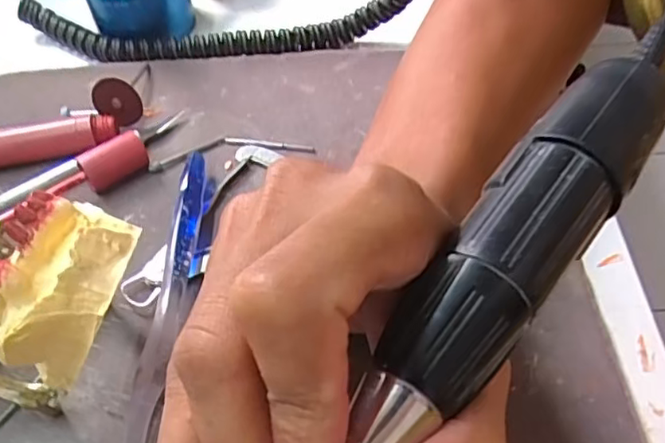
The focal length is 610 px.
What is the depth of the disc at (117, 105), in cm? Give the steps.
Edges: (91, 102), (142, 102)
Actual size ≈ 2.5 cm
Apparent size = 142 - 91 = 51 px
Depth = focal length * actual size / apparent size = 610 * 2.5 / 51 = 29.9 cm
